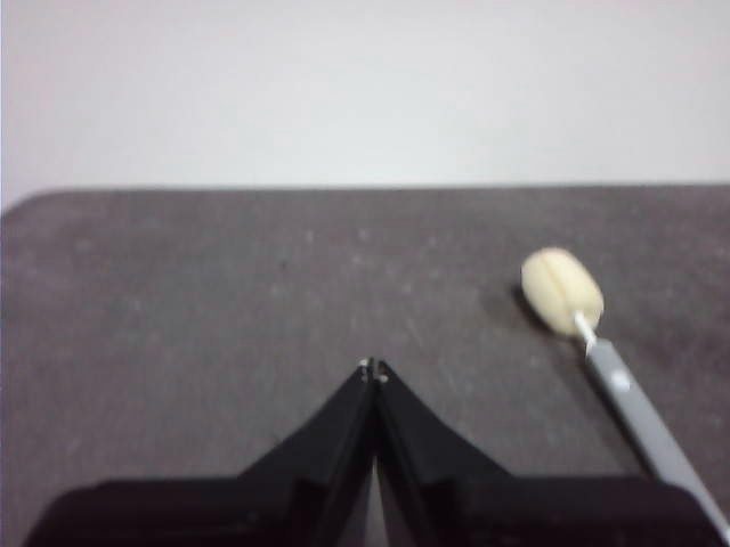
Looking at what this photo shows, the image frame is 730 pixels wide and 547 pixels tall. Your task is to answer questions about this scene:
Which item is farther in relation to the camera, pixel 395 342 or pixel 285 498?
pixel 395 342

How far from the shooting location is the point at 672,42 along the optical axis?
0.734m

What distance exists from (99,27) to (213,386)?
52.5 cm

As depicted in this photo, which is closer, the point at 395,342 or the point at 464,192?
the point at 395,342

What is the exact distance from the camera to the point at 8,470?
0.931 ft

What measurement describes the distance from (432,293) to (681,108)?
0.572 metres

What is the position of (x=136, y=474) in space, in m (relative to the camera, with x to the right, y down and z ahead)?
(-0.130, 0.110, 0.285)

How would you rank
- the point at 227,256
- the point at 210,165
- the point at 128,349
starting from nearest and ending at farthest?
1. the point at 128,349
2. the point at 227,256
3. the point at 210,165

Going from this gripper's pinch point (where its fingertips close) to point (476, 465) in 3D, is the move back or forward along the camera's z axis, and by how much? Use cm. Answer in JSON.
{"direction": "back", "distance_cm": 4.1}

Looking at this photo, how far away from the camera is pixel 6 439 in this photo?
0.999 ft

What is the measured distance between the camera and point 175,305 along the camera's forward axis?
44.8 centimetres

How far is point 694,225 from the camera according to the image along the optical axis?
68.0cm

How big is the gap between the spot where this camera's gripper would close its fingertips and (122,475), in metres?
0.226

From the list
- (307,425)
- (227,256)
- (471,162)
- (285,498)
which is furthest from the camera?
(471,162)

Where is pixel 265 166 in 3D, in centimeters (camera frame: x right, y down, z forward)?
(-15.6, -15.5, 74.6)

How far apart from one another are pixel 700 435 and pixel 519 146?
1.773 ft

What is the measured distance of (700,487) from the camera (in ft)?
0.893

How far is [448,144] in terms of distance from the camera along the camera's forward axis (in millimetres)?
765

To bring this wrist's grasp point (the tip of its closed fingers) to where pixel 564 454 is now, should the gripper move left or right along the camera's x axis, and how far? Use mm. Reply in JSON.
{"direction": "right", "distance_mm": 112}

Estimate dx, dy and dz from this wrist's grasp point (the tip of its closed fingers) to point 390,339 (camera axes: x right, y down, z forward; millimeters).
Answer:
(13, 22, 292)

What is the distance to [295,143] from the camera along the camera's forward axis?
0.735 metres

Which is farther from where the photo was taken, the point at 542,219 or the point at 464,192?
the point at 464,192

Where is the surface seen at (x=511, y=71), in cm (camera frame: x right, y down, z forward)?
(19.2, -28.4, 72.6)

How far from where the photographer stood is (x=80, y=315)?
1.409 ft

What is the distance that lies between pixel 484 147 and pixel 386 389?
71.6 cm

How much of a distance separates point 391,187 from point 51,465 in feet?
1.902

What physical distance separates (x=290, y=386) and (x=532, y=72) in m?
0.591
